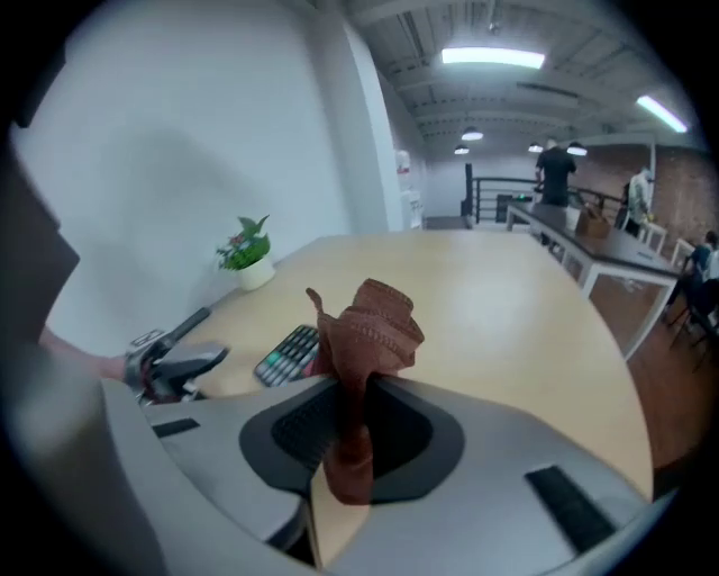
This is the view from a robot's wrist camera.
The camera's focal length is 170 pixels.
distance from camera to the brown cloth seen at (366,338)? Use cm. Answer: ~9.5 cm
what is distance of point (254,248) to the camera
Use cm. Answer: ~47.7 cm
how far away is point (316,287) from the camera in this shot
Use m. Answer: ~0.440 m
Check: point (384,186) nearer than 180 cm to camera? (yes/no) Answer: yes
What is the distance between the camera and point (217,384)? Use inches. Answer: ~8.7 in
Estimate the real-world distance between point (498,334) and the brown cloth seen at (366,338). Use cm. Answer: ~24.0 cm
